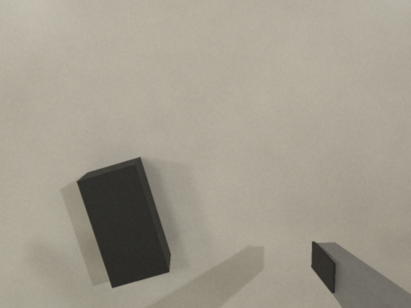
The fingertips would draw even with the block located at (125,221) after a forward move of 1.1cm.
